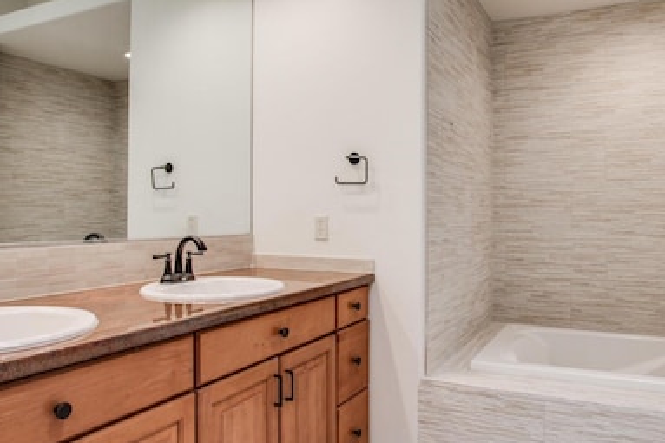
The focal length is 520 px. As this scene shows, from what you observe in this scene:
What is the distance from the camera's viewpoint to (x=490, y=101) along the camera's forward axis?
123 inches

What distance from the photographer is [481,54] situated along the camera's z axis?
296cm

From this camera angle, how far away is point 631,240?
9.31ft

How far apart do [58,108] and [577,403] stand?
2116 mm

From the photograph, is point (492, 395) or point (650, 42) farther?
point (650, 42)

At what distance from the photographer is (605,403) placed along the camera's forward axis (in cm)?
188

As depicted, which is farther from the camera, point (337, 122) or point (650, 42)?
point (650, 42)

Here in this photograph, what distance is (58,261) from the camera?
176 centimetres

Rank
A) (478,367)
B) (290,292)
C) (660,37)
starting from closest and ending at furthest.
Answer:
(290,292)
(478,367)
(660,37)

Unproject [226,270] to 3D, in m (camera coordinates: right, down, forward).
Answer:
(-0.48, 0.22, 2.43)

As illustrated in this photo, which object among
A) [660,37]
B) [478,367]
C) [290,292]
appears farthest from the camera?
[660,37]

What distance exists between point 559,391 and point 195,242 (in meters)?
1.54

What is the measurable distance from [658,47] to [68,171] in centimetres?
295

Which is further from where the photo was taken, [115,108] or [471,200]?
[471,200]

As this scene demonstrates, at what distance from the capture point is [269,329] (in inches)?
65.5

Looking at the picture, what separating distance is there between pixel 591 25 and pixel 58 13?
2.70 metres

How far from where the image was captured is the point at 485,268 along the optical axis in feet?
9.94

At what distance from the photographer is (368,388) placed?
7.54ft

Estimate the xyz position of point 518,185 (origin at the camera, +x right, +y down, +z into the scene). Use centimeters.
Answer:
(114, -22, 313)

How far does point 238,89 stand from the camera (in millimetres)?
2543

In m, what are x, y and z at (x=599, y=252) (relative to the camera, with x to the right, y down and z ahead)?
(1.54, 0.18, 2.91)

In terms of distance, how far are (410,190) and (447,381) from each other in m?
0.80

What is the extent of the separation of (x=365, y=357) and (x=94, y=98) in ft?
4.84
